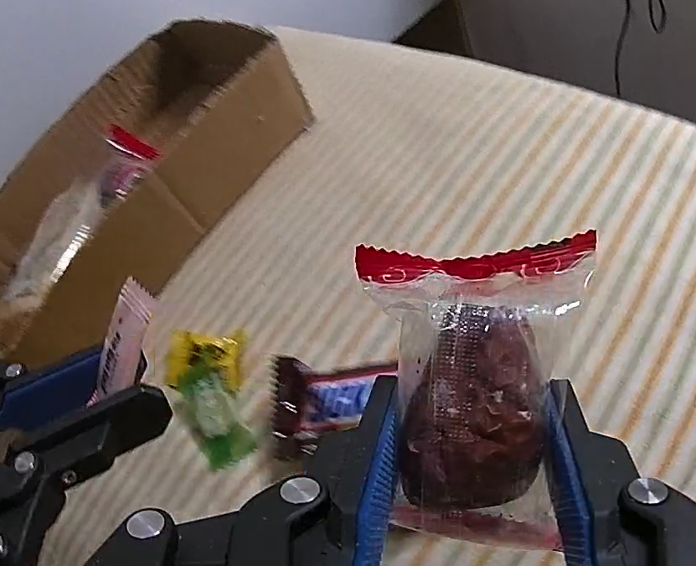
Out of the surface at (389, 23) and the surface at (553, 288), closest to the camera is the surface at (553, 288).
In this photo, of the surface at (653, 75) and the surface at (692, 2), the one closer to the camera is the surface at (692, 2).
The distance of the surface at (553, 288) from the surface at (153, 166) is about 20.3 cm.
The surface at (350, 49) is at a depth of 34.2 cm.
From the viewpoint of this photo, the surface at (70, 135) is 34.6 cm away.
Between the surface at (70, 135) and the surface at (389, 23), the distance is 38.6 cm.
The distance between the lens and the surface at (153, 166) is 23.7 cm.
The 3D distance between the surface at (653, 75) and the surface at (350, 49) comes to 39.4 cm.
